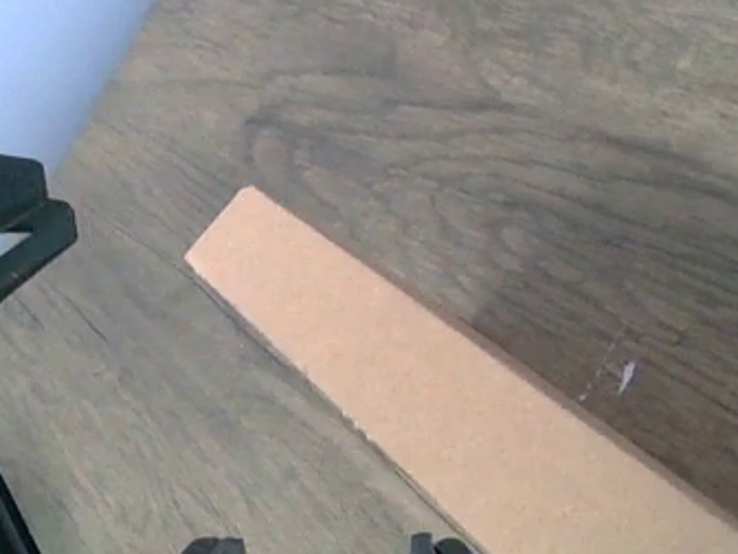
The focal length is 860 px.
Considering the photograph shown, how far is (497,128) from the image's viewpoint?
387 millimetres

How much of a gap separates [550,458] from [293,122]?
1.160ft

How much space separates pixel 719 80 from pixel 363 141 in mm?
176

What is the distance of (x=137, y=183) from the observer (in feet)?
1.89

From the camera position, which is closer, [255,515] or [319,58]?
[255,515]

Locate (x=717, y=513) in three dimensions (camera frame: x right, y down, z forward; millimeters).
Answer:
(58, 39, 147)

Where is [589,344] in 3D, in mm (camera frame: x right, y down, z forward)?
(80, 25, 319)

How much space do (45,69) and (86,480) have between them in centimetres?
36.7

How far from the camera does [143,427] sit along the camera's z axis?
472 millimetres

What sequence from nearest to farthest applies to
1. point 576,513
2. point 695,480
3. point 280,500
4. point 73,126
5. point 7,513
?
point 576,513
point 695,480
point 280,500
point 7,513
point 73,126

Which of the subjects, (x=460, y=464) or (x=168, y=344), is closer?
(x=460, y=464)

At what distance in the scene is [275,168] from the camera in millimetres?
481

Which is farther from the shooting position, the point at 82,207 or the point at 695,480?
the point at 82,207

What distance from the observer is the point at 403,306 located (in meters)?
0.20

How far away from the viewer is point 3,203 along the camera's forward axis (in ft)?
0.86

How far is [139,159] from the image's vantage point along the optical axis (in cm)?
58.6

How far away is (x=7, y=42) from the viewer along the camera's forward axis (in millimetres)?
665

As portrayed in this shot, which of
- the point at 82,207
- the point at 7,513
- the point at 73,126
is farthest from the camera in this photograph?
the point at 73,126

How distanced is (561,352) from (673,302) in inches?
1.75

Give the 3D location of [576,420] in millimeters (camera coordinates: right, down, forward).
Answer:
(39, 27, 165)

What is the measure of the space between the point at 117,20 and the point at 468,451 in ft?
2.10

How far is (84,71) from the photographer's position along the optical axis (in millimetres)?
711

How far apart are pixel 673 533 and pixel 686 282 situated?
175 mm
